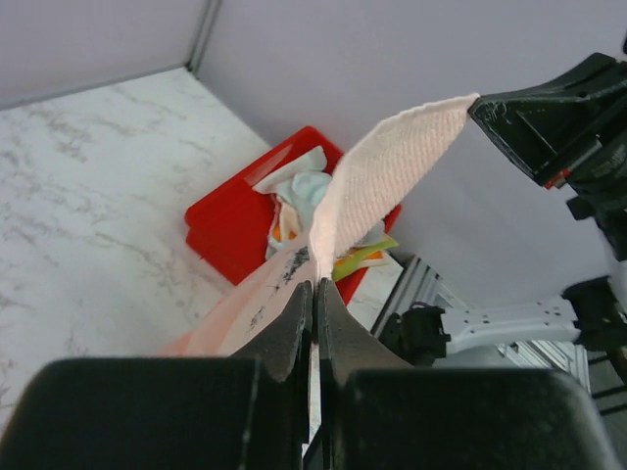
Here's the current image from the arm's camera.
(1) Is the point at <567, 322> or the point at <465, 377> the nearer one?
Solution: the point at <465, 377>
(2) What is the distance between the camera and the point at <507, 319> in centimeters?
Solution: 59.8 centimeters
(3) Hey, which is nearer the camera, the point at <591, 161> or the point at <158, 317>?
Solution: the point at <591, 161>
